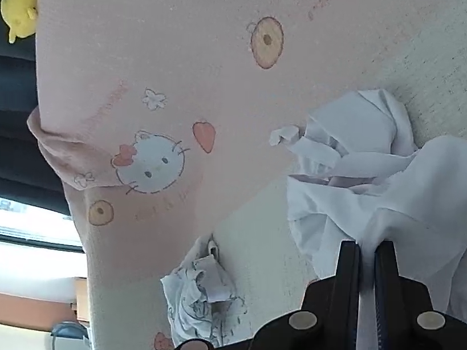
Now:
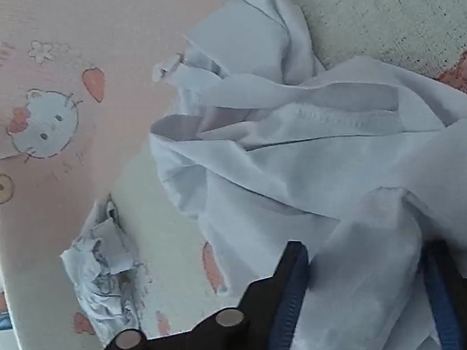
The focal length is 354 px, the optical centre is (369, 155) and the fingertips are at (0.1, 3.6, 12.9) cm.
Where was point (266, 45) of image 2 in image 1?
[379, 133]
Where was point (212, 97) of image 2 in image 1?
[338, 169]
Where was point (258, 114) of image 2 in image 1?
[374, 180]
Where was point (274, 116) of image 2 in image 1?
[386, 181]
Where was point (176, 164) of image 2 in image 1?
[304, 208]
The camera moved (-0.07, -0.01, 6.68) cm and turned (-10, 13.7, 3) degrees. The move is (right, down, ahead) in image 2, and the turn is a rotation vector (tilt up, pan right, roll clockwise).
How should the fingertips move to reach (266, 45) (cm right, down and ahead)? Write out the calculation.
Same point in image 1: (379, 133)
Lens distortion: too large to triangulate
Depth ~ 17.5 cm
Right of the camera ~ -5.4 cm
Down from the camera ~ -5.8 cm
Offset = (right, down, depth) - fingertips = (-5.4, -5.8, 17.5) - (0.1, 3.6, 12.9) = (-5.5, -9.4, 4.6) cm
Between the fingers? no
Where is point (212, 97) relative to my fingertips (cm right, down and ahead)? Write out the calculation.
Same point in image 1: (338, 169)
Lens distortion: too large to triangulate
Depth ~ 17.0 cm
Right of the camera ~ -8.2 cm
Down from the camera ~ -3.0 cm
Offset = (right, down, depth) - fingertips = (-8.2, -3.0, 17.0) - (0.1, 3.6, 12.9) = (-8.3, -6.6, 4.1) cm
Between the fingers? no
